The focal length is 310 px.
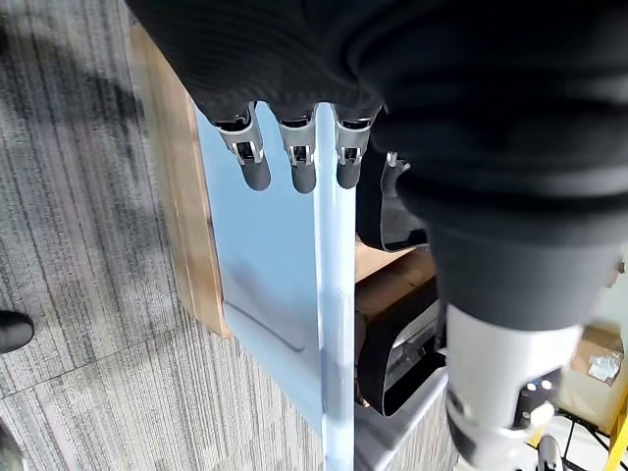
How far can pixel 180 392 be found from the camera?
766 mm

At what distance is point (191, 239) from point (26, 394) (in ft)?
1.36

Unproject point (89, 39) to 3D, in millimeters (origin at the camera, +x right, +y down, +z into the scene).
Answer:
(-388, -359, 513)

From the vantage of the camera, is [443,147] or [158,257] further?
[158,257]

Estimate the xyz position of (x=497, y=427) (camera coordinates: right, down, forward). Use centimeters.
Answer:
(4.1, 4.0, 7.1)

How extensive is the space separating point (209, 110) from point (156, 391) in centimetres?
80.4

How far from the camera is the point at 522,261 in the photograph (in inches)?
2.09

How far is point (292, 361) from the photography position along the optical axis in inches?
15.00

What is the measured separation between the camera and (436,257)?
0.07m

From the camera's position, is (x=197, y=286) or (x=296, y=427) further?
(x=296, y=427)

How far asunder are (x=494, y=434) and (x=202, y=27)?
11.3cm

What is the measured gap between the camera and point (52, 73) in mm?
491

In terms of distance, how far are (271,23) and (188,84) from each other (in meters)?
0.04

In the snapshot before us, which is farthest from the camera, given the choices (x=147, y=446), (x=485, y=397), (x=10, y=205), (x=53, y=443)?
(x=147, y=446)

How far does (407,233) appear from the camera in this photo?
0.44 m

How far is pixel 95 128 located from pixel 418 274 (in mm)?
608

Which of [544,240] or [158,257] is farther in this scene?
[158,257]

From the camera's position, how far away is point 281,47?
2.75 inches

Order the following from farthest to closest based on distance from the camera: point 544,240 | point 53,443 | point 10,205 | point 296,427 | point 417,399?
point 296,427
point 53,443
point 10,205
point 417,399
point 544,240

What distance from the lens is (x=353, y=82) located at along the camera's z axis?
7.1 cm

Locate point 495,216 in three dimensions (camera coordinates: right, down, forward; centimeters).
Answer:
(3.0, -0.6, 5.2)

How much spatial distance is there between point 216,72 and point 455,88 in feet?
0.20

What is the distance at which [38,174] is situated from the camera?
1.667 ft
